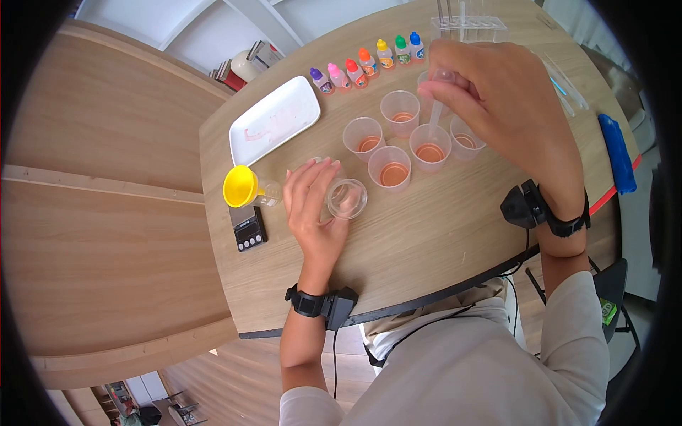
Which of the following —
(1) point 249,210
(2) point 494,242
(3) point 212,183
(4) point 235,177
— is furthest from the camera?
(3) point 212,183

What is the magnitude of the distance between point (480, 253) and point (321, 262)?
0.740 ft

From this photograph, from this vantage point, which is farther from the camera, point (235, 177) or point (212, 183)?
point (212, 183)

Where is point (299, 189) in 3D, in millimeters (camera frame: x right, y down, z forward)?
(-38, -31, 241)

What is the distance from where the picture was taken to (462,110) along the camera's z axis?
0.343ft

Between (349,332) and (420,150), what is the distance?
35.02 inches

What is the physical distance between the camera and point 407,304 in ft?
0.97

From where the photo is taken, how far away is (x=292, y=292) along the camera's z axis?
0.29 metres

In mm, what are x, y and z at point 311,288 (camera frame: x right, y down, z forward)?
(-29, 95, 283)

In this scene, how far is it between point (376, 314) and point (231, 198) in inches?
11.31

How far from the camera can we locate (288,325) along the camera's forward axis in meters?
0.31

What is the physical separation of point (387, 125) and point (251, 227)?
300mm

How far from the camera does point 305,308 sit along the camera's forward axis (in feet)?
0.94

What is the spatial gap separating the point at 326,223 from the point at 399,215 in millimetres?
118

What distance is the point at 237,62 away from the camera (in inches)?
41.85

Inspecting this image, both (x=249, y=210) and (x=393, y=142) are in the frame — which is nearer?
(x=393, y=142)

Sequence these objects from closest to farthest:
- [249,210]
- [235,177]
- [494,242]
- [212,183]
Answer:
[494,242] → [235,177] → [249,210] → [212,183]

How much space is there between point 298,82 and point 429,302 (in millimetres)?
452

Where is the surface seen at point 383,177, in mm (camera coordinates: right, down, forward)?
(75, -61, 316)

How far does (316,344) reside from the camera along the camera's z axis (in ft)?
1.01

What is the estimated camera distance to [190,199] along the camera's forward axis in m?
0.63

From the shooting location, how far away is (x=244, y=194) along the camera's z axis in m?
0.30

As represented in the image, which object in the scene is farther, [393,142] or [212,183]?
[212,183]
